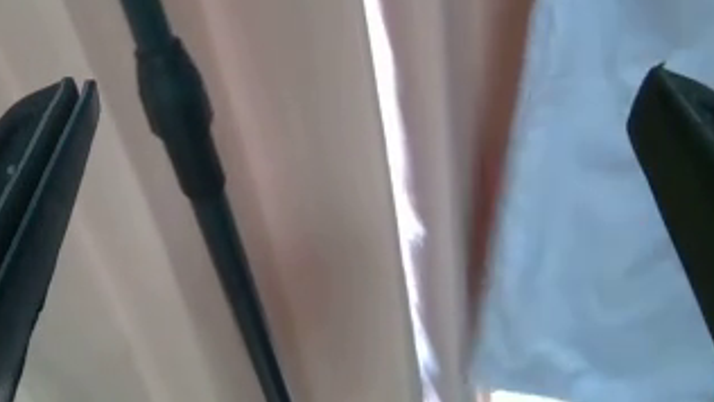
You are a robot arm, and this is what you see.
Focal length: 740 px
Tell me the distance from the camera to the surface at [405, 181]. 26.4 inches
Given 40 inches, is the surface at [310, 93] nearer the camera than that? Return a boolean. true
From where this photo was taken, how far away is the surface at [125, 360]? 30.3 inches
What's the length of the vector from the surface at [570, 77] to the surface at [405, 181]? 7.1 inches
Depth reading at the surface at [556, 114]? 23.2 inches
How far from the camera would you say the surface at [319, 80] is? 22.9 inches
